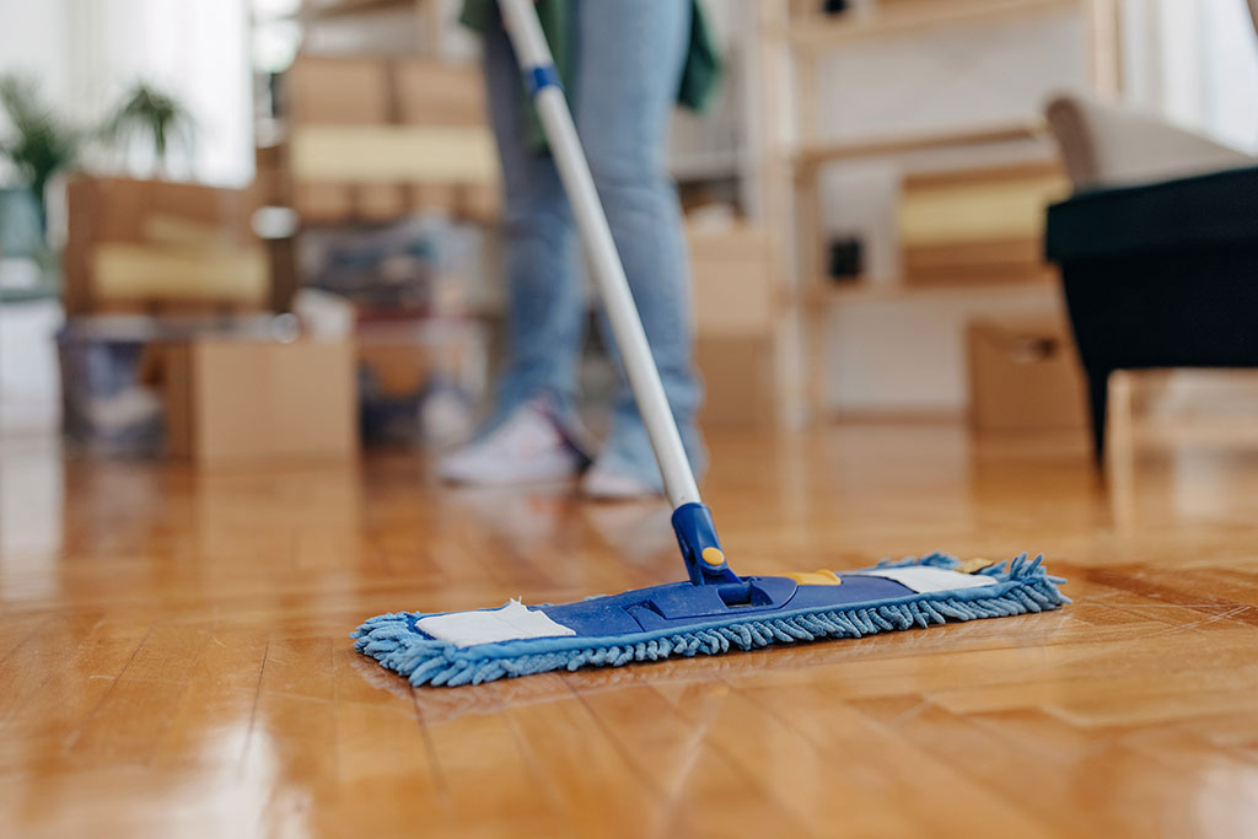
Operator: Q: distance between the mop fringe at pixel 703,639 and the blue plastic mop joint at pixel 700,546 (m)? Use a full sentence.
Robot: In the real scene, the mop fringe at pixel 703,639 and the blue plastic mop joint at pixel 700,546 are separated by 0.088 m, point to point.
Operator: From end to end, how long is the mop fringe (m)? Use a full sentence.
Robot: The object referred to as the mop fringe is roughly 0.428 m long.
